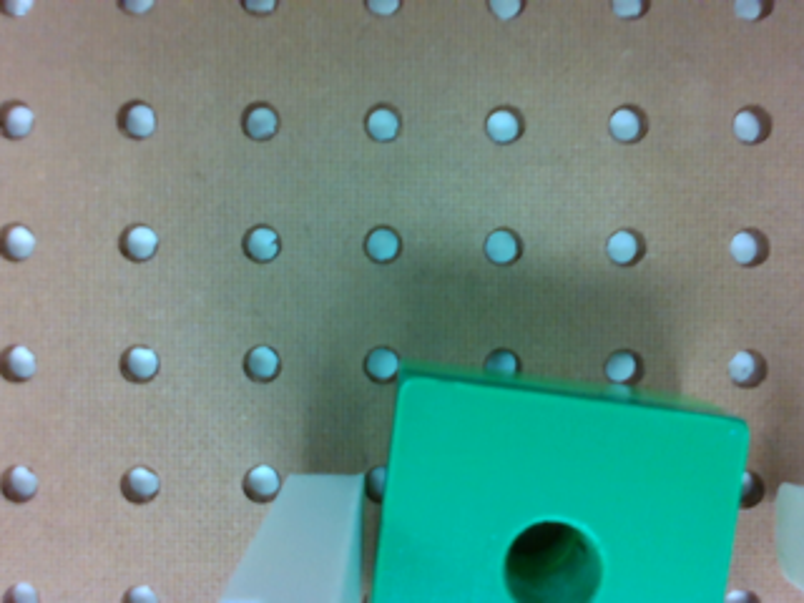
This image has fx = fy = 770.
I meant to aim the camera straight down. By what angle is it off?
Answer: Approximately 2°
